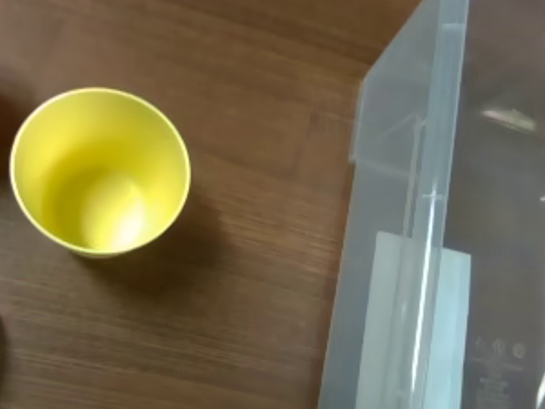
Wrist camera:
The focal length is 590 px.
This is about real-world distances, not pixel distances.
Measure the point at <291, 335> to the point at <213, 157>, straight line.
0.118 m.
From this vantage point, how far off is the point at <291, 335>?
0.350 m.
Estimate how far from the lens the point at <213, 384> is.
0.329 m.
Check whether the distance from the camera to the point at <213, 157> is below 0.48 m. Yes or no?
Yes.
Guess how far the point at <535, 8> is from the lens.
0.331 m.
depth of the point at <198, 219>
0.350 m.
